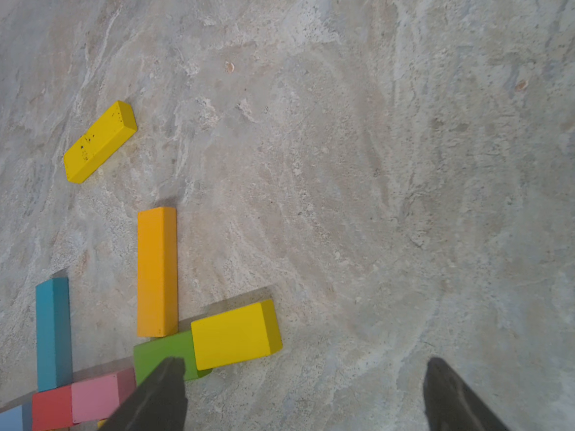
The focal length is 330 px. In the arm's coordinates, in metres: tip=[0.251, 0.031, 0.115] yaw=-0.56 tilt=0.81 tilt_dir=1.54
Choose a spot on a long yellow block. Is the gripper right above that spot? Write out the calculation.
Long yellow block: pixel (155, 221)
Spot straight below the gripper: (390, 316)
Offset right in the picture ≈ -0.178 m
Offset up in the picture ≈ 0.056 m
Picture right, in the arm's axes = (cos(yaw), sin(yaw)) = (cos(-0.56), sin(-0.56)) = (0.847, -0.531)
Picture up, in the arm's axes = (-sin(yaw), cos(yaw)) = (0.531, 0.847)
Move = offset right · picture right + offset up · picture up = -0.178 · (0.847, -0.531) + 0.056 · (0.531, 0.847) = (-0.121, 0.142) m
Target = tip + move = (0.251, 0.031) + (-0.121, 0.142) = (0.130, 0.173) m
Length of the move = √((-0.121)² + 0.142²) = 0.187 m
Lined up (within 0.02 m)? 0.187 ≥ 0.02, so no
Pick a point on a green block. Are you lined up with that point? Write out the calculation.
Green block: pixel (174, 346)
Spot straight below the gripper: (390, 316)
Offset right in the picture ≈ -0.148 m
Offset up in the picture ≈ -0.027 m
Picture right, in the arm's axes = (cos(yaw), sin(yaw)) = (cos(-0.56), sin(-0.56)) = (0.847, -0.531)
Picture up, in the arm's axes = (-sin(yaw), cos(yaw)) = (0.531, 0.847)
Move = offset right · picture right + offset up · picture up = -0.148 · (0.847, -0.531) + (-0.027) · (0.531, 0.847) = (-0.140, 0.056) m
Target = tip + move = (0.251, 0.031) + (-0.140, 0.056) = (0.111, 0.087) m
Length of the move = √((-0.140)² + 0.056²) = 0.151 m
Lined up (within 0.02 m)? 0.151 ≥ 0.02, so no
